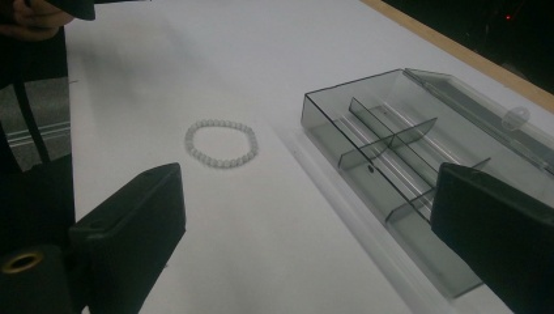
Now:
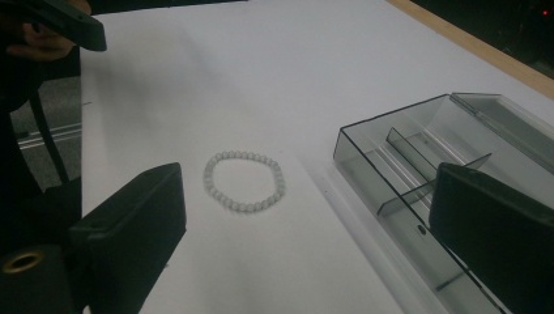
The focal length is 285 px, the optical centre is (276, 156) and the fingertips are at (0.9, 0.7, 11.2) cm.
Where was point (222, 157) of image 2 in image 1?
[202, 125]
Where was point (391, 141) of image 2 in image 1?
[353, 111]
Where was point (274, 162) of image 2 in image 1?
[248, 128]
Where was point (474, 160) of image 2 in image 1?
[422, 123]
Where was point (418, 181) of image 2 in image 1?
[373, 139]
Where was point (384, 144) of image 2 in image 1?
[347, 113]
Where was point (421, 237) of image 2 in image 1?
[369, 175]
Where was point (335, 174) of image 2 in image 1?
[303, 138]
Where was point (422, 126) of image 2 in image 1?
[381, 99]
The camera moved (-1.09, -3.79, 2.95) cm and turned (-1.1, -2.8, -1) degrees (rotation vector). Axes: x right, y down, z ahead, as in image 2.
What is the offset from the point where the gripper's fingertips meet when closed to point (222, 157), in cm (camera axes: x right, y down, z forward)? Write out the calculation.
In image 1: (202, 125)
Lens distortion: small
With the camera's turn undone = (202, 125) rotated by (1.1, 2.8, 1) degrees = (217, 119)
Shift in y = 119 − 157 = -38 px
Pixels from centre = 119 − 156 = -37 px
Depth = (focal length × move down − pixels from centre × move ahead) ÷ shift = (285 × (-3.79) − (-37) × 2.95) ÷ (-38) = (-1080.15 − (-109.15)) ÷ (-38) = -971 ÷ (-38) = 25.6 cm
Right of the camera = (x − centre x) × depth ÷ focal length = (222 − 276) × 25.6 ÷ 285 = -4.9 cm
Down from the camera = (y − centre y) × depth ÷ focal length = (157 − 156) × 25.6 ÷ 285 = 0.1 cm
Offset = (right, down, depth) − fingertips = (-4.9, 0.1, 25.6) − (0.9, 0.7, 11.2) = (-5.8, -0.6, 14.4) cm
Between the fingers? no
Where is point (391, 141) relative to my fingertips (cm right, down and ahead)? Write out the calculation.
In image 1: (353, 111)
Lens distortion: small
With the camera's turn undone = (353, 111) rotated by (1.1, 2.8, 1) degrees = (369, 106)
Shift in y = 106 − 141 = -35 px
Pixels from centre = 106 − 156 = -50 px
Depth = (focal length × move down − pixels from centre × move ahead) ÷ shift = (285 × (-3.79) − (-50) × 2.95) ÷ (-35) = (-1080.15 − (-147.5)) ÷ (-35) = -932.65 ÷ (-35) = 26.6 cm
Right of the camera = (x − centre x) × depth ÷ focal length = (391 − 276) × 26.6 ÷ 285 = 10.7 cm
Down from the camera = (y − centre y) × depth ÷ focal length = (141 − 156) × 26.6 ÷ 285 = -1.4 cm
Offset = (right, down, depth) − fingertips = (10.7, -1.4, 26.6) − (0.9, 0.7, 11.2) = (9.8, -2.1, 15.4) cm
Between the fingers? no
